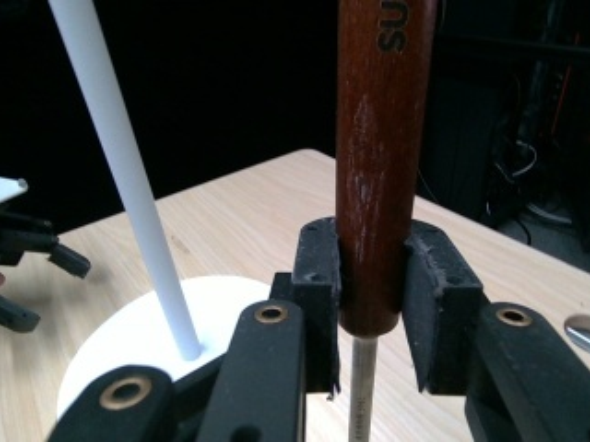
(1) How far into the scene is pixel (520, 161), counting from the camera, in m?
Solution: Close to 1.542 meters.
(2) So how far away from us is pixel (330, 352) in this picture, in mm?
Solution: Depth: 78 millimeters.
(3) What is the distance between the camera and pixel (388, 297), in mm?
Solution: It's 93 millimeters away.
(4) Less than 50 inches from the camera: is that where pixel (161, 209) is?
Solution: Yes
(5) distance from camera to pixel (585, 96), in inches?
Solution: About 56.0 inches.
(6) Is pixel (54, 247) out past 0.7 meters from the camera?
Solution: No
